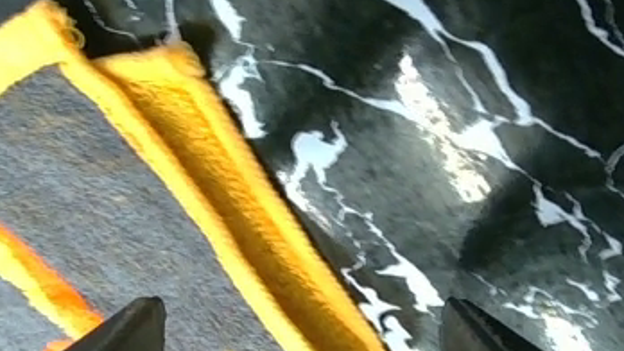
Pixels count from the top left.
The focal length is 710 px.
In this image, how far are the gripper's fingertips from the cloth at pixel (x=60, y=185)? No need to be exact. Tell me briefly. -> The fingertips are 68 mm from the cloth.
